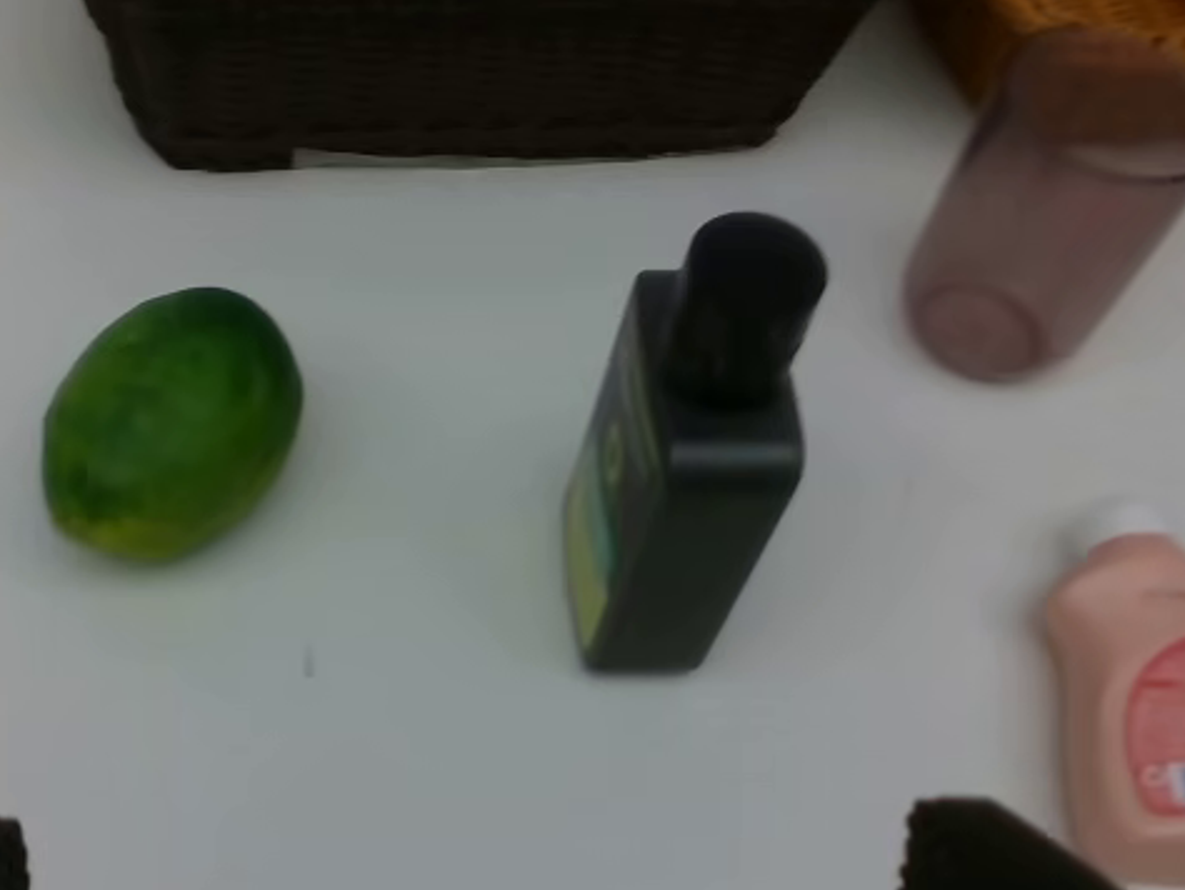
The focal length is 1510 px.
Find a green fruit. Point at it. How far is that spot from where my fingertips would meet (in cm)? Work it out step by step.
Where the fingertips would meet: at (461, 855), depth ≈ 12.4 cm
Green fruit: at (171, 421), depth ≈ 38.8 cm
Ahead = object depth − fingertip depth = 38.8 − 12.4 = 26.4 cm
Right of the fingertips ≈ -6.7 cm
Down from the fingertips ≈ -4.7 cm
Total distance = √(ahead² + right² + down²) = √(26.4² + (-6.7)² + (-4.7)²) = 27.6 cm
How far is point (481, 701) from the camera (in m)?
0.425
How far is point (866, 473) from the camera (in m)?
0.488
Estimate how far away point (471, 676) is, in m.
0.429
